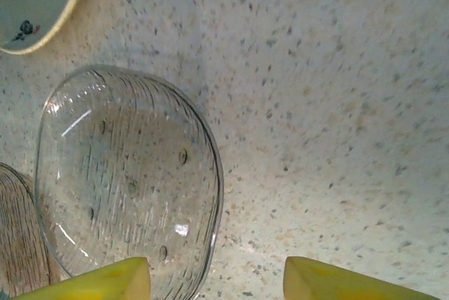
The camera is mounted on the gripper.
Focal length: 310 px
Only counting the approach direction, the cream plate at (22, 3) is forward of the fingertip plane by 19.7 centimeters.
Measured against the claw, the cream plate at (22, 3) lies left.
